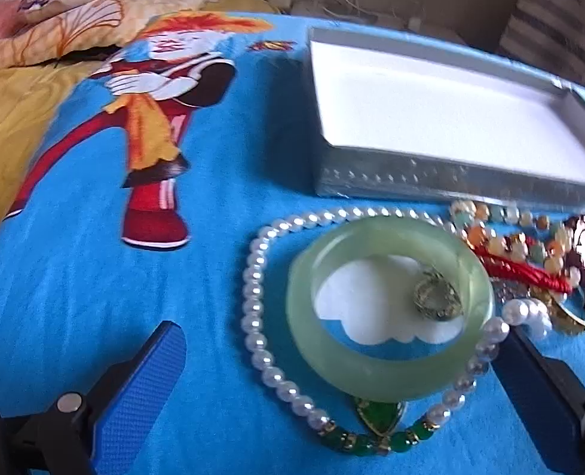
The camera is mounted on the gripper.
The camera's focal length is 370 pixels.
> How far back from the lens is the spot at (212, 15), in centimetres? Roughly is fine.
36 cm.
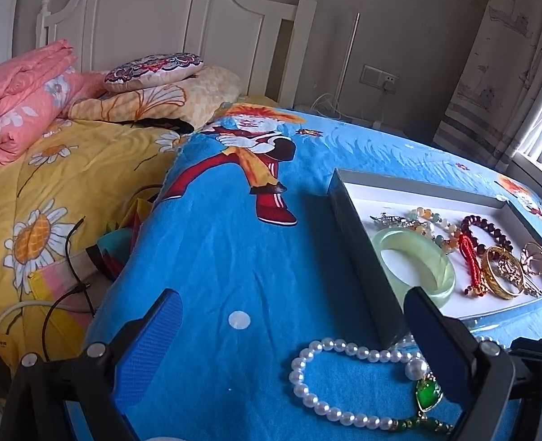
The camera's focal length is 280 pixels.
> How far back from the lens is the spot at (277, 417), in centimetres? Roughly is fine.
11 cm.
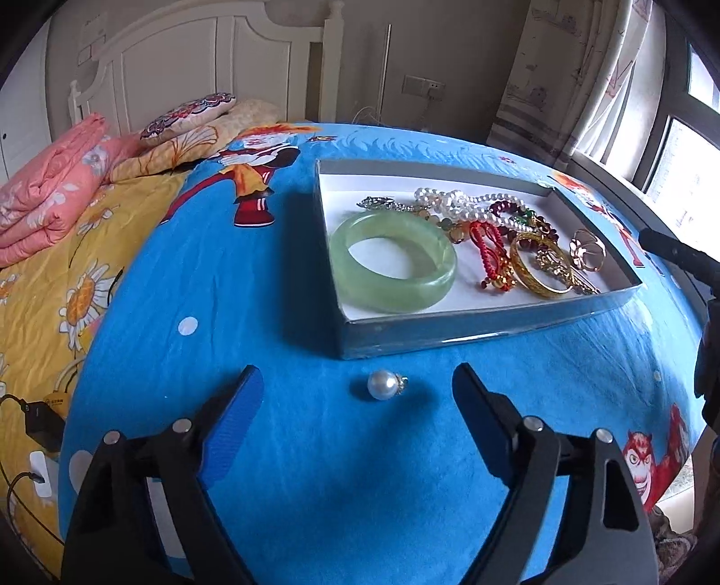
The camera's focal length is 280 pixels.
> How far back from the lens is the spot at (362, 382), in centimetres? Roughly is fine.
13 cm.
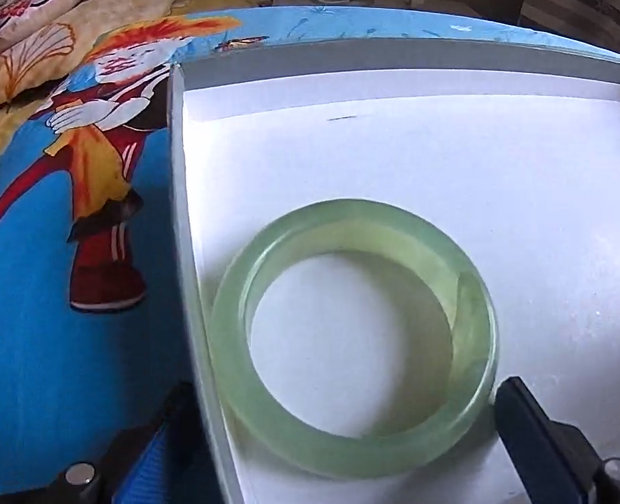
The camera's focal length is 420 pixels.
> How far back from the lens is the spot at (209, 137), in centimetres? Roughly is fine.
16 cm.
